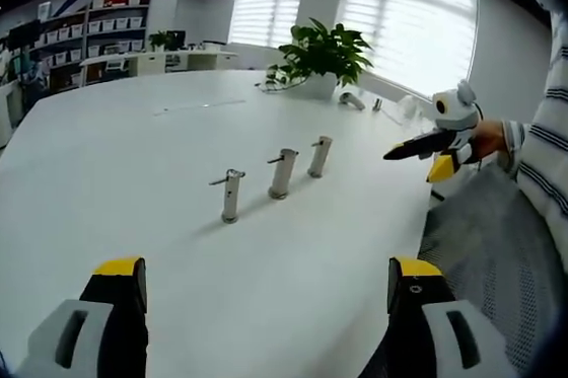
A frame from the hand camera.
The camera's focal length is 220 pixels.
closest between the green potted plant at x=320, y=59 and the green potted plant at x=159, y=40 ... the green potted plant at x=320, y=59
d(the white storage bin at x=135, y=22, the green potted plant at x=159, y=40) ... 77 inches
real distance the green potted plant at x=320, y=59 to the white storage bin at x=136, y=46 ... 189 inches
